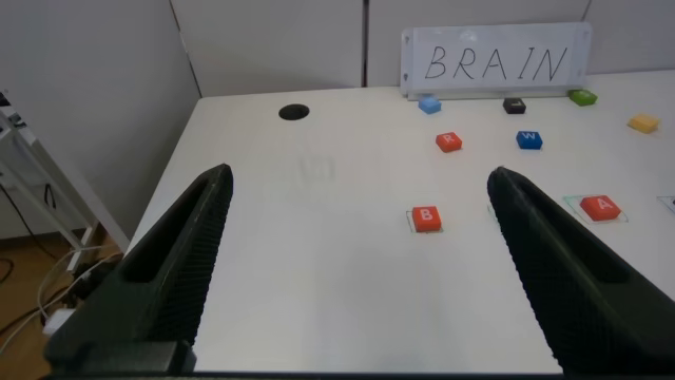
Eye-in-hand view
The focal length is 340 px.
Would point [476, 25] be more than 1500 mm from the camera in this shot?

No

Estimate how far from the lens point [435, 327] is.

~33.8 cm

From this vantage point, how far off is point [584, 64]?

~63.5 cm

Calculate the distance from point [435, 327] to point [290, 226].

~20.8 cm

